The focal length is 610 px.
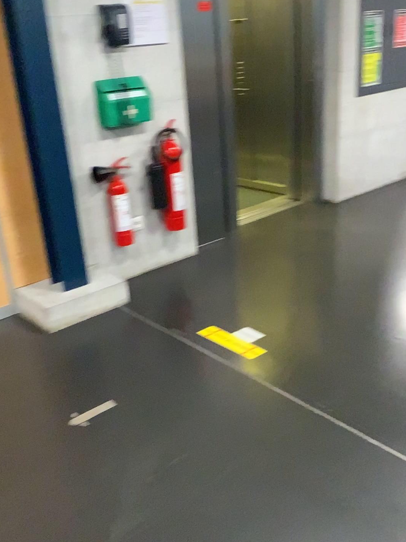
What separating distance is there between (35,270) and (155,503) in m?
1.80

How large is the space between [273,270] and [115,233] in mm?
1020

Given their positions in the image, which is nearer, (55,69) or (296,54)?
(55,69)

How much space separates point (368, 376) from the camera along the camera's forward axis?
265cm

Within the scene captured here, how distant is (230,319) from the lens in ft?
10.7

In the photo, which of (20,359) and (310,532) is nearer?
(310,532)

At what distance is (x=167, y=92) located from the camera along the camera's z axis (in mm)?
3830

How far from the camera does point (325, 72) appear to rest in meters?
4.78

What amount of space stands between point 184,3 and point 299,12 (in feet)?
4.66

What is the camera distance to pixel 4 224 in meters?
3.35

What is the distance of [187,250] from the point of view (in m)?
4.24

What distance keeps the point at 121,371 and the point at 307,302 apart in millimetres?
1140

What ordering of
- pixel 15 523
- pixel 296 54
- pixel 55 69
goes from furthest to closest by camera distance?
pixel 296 54 > pixel 55 69 > pixel 15 523

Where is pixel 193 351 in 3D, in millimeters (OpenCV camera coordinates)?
(-47, 389, 2967)

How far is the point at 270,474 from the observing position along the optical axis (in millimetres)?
2127

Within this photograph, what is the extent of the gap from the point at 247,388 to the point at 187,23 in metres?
2.44

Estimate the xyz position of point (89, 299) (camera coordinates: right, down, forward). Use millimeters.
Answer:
(-633, 159, 3427)

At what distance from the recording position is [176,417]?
2.49 meters

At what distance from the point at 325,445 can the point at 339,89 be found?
3.42m

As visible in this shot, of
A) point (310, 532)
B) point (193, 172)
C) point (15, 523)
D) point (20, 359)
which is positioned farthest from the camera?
point (193, 172)

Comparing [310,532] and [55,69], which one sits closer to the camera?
[310,532]

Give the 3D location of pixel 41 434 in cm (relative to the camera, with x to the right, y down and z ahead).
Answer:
(-64, 65, 245)

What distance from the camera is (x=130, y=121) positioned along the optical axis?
365 centimetres
